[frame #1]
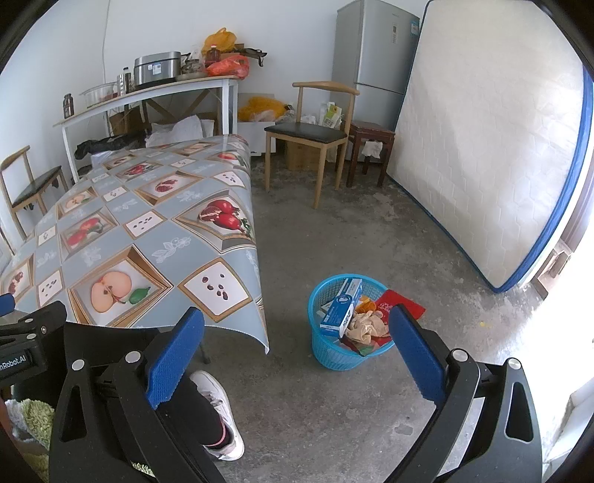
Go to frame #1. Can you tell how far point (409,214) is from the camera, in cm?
~136.9 centimeters.
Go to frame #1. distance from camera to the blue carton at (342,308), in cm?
~51.2 centimeters.
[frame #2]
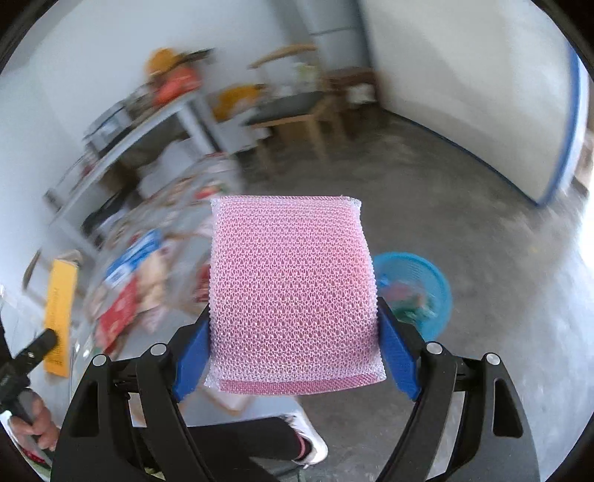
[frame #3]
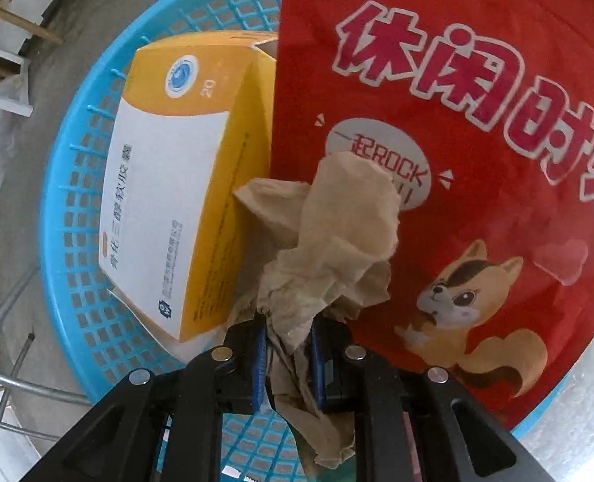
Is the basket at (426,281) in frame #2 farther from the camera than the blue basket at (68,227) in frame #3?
Yep.
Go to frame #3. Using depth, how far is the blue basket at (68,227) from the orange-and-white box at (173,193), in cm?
~8.4 centimeters.
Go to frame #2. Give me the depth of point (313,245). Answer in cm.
~11.2 centimeters.
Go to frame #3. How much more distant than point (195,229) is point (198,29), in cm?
~2.1 centimeters.
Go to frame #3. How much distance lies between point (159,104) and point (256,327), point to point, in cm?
~8.2 centimeters.
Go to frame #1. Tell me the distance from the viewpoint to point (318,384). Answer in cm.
~57.7 centimeters.
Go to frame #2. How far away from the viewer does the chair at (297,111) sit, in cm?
~94.0 centimeters.
